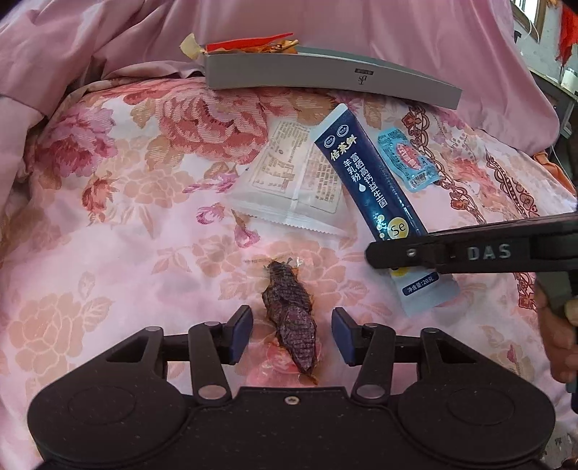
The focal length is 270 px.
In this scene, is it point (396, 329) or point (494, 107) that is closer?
point (396, 329)

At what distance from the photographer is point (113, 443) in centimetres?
3.5

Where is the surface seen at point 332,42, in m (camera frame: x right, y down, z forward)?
(0.082, -0.415, 0.422)

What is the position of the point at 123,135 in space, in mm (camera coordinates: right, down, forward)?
(-169, -114, 215)

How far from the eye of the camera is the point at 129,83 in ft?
0.796

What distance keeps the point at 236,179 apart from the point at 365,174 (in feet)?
0.380

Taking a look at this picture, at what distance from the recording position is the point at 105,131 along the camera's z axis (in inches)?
8.14

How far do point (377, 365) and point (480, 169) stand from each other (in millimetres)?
430

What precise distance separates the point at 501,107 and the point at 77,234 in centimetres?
89.0

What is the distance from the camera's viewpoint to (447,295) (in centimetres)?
16.4

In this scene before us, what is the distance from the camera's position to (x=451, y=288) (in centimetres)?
16.3

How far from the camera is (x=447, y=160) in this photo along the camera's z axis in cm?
33.6

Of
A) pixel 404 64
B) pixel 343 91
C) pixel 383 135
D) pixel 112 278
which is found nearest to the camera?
pixel 112 278

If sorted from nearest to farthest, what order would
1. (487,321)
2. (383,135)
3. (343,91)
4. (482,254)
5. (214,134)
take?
1. (482,254)
2. (487,321)
3. (214,134)
4. (343,91)
5. (383,135)

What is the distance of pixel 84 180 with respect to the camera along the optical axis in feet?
0.659

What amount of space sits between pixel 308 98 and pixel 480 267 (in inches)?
9.75

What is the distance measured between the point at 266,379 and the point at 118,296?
0.100 meters

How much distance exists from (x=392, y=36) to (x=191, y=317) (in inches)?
26.56

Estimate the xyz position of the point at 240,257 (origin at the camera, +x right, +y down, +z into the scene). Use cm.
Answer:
(-3.6, 0.5, 18.5)

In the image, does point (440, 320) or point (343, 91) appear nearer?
point (440, 320)

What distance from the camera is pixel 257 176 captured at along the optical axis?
0.661ft

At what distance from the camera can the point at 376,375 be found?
0.067 meters

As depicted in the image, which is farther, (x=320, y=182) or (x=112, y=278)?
(x=320, y=182)
